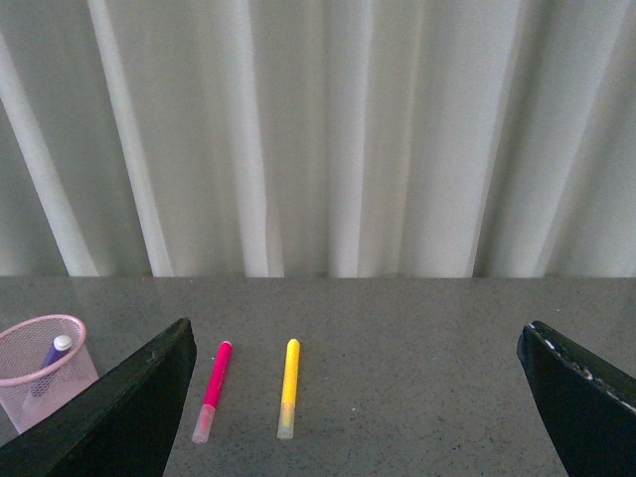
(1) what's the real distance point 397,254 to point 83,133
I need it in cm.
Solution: I get 52.5 cm.
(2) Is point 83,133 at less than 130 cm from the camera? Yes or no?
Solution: yes
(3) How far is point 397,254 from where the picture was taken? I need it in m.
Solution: The depth is 0.693 m.
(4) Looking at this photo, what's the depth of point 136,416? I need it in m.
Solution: Depth: 0.075 m.
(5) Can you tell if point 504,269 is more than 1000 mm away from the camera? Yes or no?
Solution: no
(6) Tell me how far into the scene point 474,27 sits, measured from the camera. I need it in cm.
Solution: Its depth is about 47.9 cm.
